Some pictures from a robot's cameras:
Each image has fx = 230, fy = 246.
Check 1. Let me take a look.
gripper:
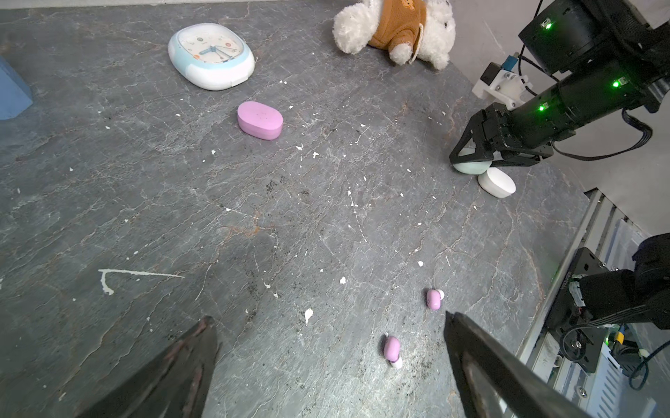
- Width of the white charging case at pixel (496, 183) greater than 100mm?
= no
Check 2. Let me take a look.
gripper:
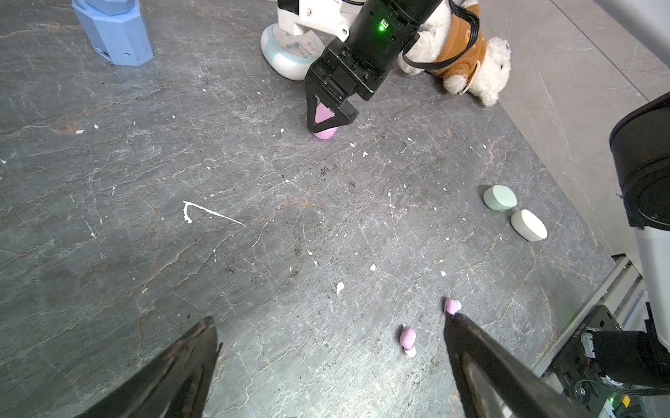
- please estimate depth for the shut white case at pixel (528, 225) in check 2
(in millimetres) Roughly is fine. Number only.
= 417
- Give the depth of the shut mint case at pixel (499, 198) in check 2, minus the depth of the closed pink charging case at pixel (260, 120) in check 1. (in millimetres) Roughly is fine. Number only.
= 107
